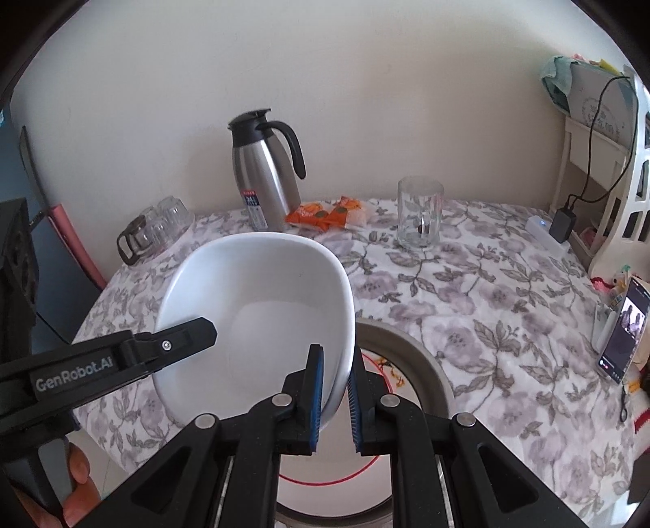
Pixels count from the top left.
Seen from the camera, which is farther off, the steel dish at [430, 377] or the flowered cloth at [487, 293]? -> the flowered cloth
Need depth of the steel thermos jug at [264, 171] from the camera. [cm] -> approx. 44.8 centimetres
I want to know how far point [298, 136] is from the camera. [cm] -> approx. 51.5 centimetres
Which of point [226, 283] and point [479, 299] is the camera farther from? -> point [479, 299]
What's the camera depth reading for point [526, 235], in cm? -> approx. 40.8 centimetres
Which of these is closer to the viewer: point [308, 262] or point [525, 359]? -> point [308, 262]
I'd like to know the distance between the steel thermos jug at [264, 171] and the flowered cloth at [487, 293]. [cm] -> approx. 45.9 centimetres
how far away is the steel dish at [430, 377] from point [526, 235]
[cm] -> approx. 42.9 centimetres
